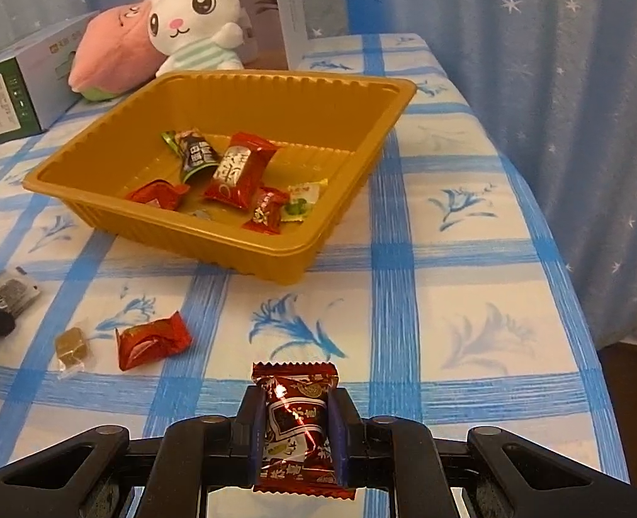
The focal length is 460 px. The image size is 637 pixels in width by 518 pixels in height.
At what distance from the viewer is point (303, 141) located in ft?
1.395

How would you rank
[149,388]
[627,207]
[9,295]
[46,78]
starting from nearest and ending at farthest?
1. [149,388]
2. [9,295]
3. [46,78]
4. [627,207]

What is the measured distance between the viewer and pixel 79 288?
0.328m

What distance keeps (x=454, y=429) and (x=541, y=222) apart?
18.2 centimetres

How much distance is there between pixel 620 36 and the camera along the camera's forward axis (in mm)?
567

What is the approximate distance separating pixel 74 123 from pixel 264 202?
0.426 metres

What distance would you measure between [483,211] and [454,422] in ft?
0.574

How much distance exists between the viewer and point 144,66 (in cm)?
60.8

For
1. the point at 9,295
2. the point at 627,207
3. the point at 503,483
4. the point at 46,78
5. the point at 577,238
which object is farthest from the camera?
the point at 577,238

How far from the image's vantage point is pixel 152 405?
246mm

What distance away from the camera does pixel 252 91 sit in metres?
0.422

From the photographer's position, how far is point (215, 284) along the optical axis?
0.313 m

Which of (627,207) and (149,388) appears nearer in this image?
(149,388)

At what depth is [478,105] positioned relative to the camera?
0.739 metres

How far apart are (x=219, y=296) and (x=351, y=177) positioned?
4.56 inches

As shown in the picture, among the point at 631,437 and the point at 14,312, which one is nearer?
the point at 14,312

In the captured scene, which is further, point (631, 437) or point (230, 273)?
point (631, 437)

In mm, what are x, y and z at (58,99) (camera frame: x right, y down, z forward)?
(-392, -251, 612)

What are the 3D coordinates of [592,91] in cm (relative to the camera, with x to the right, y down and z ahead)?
(43.8, -27.1, 62.7)

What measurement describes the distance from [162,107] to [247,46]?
6.82 inches

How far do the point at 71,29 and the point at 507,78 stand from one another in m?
0.716

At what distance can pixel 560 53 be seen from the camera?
1.984 feet

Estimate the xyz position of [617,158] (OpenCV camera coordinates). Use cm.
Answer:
(53.9, -18.7, 71.5)
